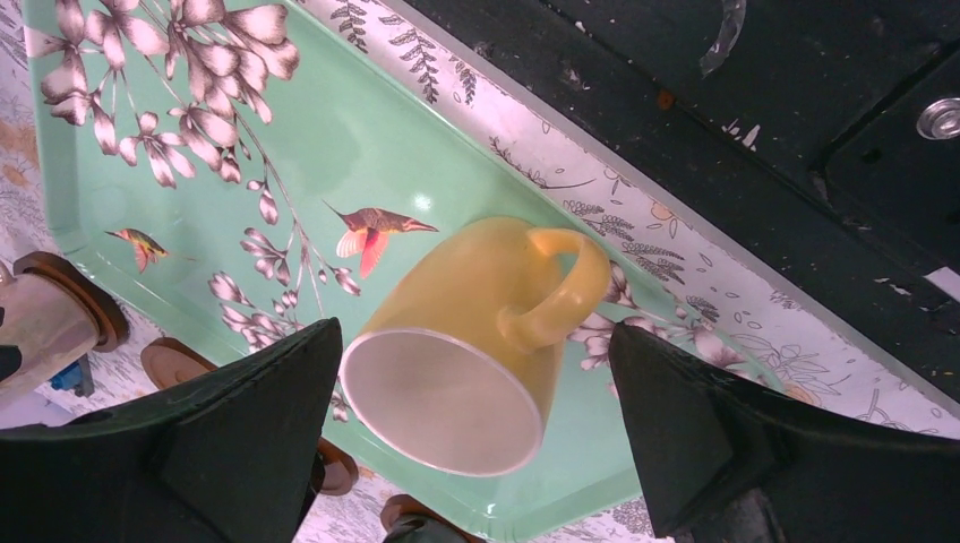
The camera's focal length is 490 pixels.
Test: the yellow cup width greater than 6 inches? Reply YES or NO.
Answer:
NO
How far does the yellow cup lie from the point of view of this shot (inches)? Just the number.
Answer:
6.6
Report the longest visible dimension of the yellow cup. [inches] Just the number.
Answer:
4.6
